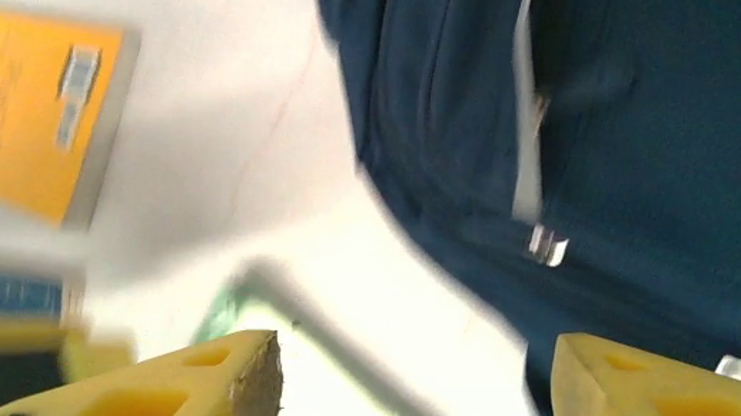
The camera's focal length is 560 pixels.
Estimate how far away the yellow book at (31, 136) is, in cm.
42.7
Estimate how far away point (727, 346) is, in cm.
17.4
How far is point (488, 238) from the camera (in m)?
0.20
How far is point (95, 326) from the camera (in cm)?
37.6
